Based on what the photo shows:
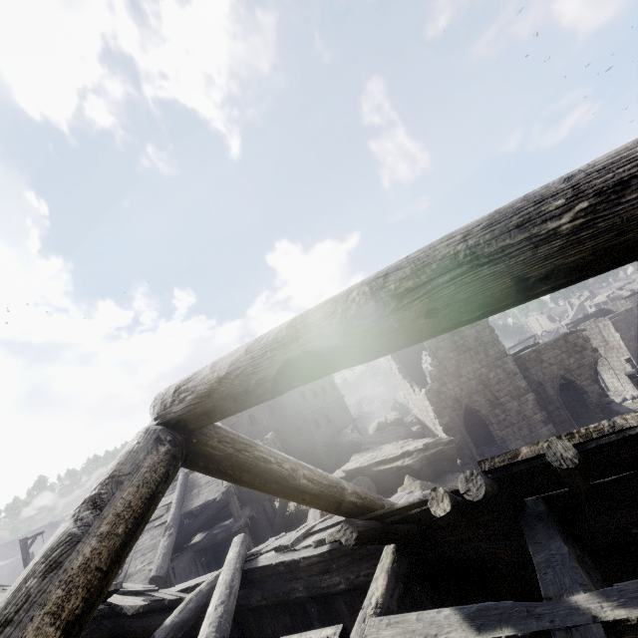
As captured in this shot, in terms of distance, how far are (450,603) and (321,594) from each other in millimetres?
2447

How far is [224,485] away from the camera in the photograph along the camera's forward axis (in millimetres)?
15539

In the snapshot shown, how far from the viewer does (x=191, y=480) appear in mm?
16938

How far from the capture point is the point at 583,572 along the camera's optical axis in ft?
11.2

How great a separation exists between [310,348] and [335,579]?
6563mm

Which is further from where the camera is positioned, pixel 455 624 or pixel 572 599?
pixel 455 624

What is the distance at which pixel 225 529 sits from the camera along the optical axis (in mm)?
14906

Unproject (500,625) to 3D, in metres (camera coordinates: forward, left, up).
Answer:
(2.99, -1.71, -2.88)

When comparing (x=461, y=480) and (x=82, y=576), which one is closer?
(x=82, y=576)

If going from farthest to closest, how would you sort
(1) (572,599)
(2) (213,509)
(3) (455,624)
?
(2) (213,509)
(3) (455,624)
(1) (572,599)

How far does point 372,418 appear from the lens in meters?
72.3

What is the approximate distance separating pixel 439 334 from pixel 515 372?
72.2 feet

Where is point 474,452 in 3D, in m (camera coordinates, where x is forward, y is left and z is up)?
(19.02, -9.24, -7.93)

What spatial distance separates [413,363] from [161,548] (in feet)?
65.6

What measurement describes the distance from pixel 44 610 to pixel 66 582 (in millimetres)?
116

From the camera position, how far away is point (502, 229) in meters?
1.37

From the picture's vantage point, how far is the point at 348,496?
4.22 m

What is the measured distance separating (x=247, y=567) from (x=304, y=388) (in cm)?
2349

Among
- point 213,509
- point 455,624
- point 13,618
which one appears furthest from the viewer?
point 213,509

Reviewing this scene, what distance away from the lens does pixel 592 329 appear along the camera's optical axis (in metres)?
30.2

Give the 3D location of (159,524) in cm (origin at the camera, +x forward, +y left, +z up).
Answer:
(1462, 733, -943)

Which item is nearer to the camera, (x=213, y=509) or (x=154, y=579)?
(x=154, y=579)

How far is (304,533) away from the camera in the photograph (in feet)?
25.0
